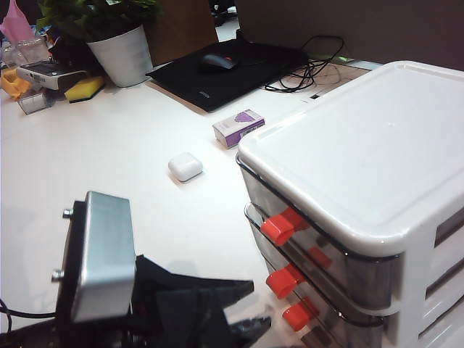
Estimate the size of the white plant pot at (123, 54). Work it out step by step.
Actual size ~ 13.5 cm
Opposite edges: (103, 66), (149, 51)
Size in the image = sqrt((149 - 103)**2 + (66 - 51)**2) = 48 px
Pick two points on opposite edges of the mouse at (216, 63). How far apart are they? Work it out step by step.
Actual size ~ 9.8 cm
Opposite edges: (199, 63), (238, 63)
Size in the image = 238 - 199 = 39 px
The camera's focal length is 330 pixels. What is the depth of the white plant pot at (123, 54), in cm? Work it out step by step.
Depth = focal length * actual size / size in the image = 330 * 13.5 / 48 = 92.8 cm
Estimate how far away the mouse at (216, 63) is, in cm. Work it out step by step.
Depth = focal length * actual size / size in the image = 330 * 9.8 / 39 = 82.9 cm
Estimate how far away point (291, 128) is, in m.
0.234
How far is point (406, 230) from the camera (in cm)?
14.4
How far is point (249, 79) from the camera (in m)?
0.715
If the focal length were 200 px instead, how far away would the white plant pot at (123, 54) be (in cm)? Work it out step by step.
Depth = focal length * actual size / size in the image = 200 * 13.5 / 48 = 56.2 cm
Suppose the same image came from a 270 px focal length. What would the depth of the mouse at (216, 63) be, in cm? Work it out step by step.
Depth = focal length * actual size / size in the image = 270 * 9.8 / 39 = 67.8 cm
